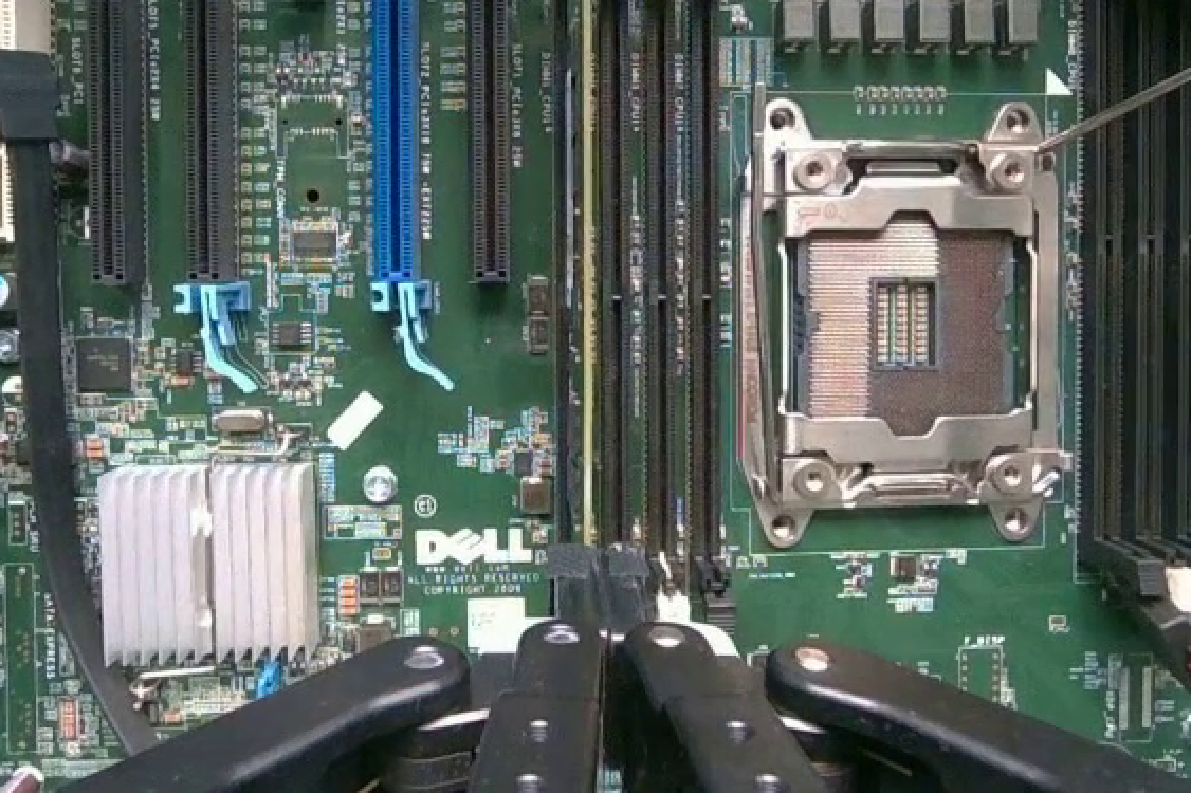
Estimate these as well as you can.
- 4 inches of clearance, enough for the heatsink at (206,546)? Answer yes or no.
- yes
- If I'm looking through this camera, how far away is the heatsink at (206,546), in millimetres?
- 180 millimetres
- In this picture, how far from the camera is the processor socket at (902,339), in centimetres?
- 19.2 centimetres
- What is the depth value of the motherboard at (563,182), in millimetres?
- 188 millimetres
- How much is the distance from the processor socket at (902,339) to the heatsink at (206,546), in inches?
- 6.4 inches
